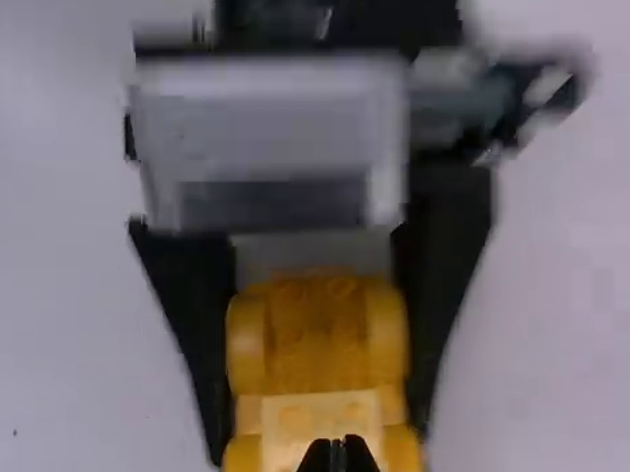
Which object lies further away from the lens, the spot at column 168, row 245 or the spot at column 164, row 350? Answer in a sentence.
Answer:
The spot at column 164, row 350 is further away.
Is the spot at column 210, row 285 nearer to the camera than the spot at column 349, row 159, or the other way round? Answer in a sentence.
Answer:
Pretty sure it's the spot at column 349, row 159.
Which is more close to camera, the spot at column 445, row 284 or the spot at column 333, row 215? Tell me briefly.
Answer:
Going with the spot at column 333, row 215.
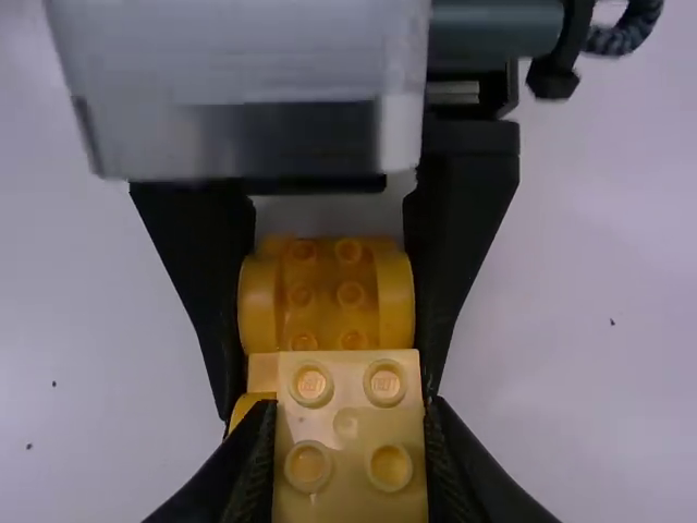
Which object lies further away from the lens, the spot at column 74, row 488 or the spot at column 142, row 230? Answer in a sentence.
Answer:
The spot at column 142, row 230 is further away.
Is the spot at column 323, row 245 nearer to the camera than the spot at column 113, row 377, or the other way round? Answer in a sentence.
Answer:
Pretty sure it's the spot at column 323, row 245.
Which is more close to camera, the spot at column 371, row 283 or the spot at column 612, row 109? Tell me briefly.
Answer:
Going with the spot at column 371, row 283.
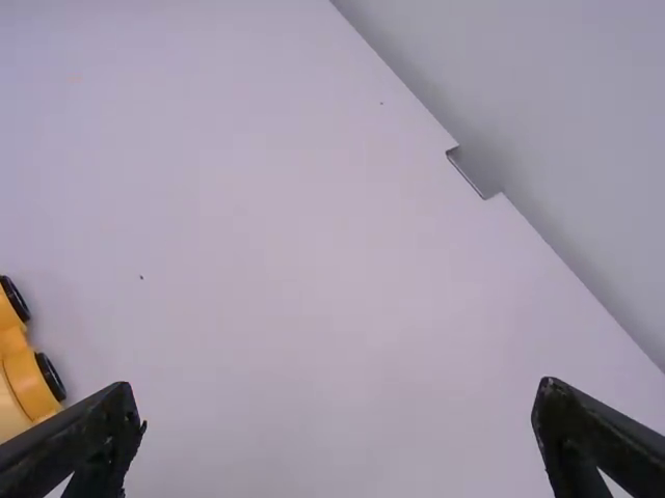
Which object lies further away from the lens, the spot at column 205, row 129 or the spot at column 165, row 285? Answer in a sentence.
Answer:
The spot at column 205, row 129 is further away.
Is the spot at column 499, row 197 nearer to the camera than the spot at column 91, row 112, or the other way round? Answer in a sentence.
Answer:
Pretty sure it's the spot at column 91, row 112.
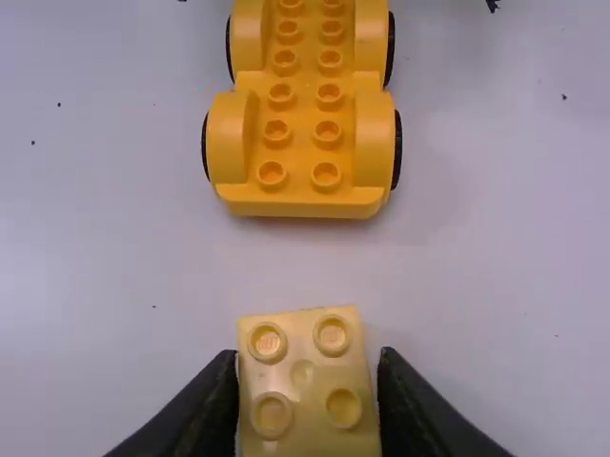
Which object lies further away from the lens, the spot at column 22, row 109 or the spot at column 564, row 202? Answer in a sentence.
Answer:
The spot at column 22, row 109 is further away.
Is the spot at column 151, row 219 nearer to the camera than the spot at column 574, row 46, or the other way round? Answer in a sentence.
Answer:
Pretty sure it's the spot at column 151, row 219.
